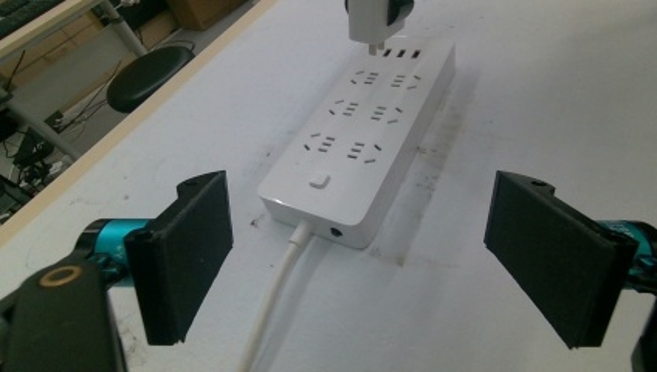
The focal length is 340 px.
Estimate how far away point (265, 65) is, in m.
0.425
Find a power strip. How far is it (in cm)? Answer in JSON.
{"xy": [332, 182], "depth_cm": 23.4}
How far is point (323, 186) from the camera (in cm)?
23.2
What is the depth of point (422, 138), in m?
0.276
